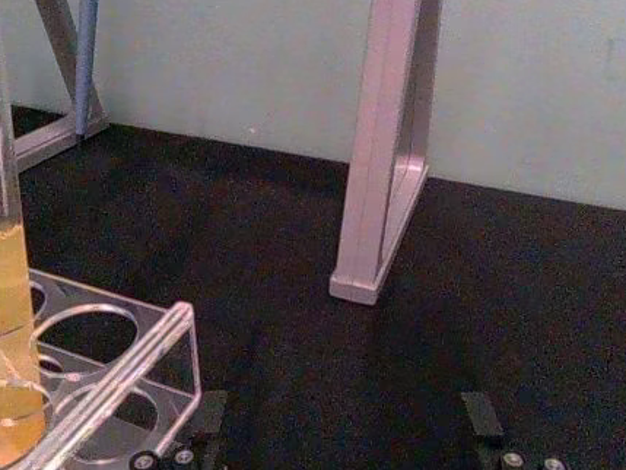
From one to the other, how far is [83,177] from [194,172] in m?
0.080

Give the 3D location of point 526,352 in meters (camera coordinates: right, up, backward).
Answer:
(0.103, -0.057, -0.276)

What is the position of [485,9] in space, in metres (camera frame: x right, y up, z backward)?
(0.115, 0.151, -0.380)

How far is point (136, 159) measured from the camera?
17.64 inches

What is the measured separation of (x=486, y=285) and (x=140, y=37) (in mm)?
342

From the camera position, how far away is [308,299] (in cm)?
30.4

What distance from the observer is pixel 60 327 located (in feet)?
0.909

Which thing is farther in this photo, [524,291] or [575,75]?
[575,75]

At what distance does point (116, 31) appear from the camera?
477mm

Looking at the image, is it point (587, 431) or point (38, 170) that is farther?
point (38, 170)

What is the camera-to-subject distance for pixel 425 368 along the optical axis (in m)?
0.264

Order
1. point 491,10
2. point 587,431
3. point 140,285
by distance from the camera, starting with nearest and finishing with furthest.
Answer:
point 587,431, point 140,285, point 491,10

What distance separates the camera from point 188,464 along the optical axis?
0.135 meters

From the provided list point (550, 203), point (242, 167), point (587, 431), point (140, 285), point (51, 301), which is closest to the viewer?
point (51, 301)

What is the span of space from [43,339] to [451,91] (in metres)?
0.308

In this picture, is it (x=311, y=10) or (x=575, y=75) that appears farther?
(x=311, y=10)

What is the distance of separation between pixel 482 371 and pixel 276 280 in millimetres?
118

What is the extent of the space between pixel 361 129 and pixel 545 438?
15.8 cm

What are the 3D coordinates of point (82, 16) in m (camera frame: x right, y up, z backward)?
(-0.118, 0.112, -0.293)

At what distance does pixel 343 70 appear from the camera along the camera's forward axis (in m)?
0.434

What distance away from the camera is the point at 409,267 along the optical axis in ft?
1.094

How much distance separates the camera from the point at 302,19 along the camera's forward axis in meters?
0.424

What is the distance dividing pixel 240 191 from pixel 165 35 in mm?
159
